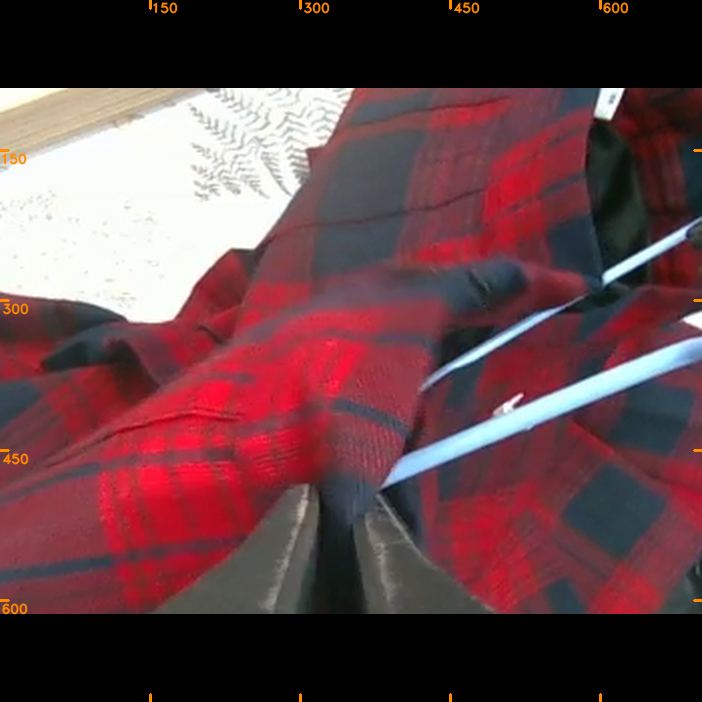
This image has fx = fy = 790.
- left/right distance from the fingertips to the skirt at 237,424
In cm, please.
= left 2.0
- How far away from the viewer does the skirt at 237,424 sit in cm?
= 16.2
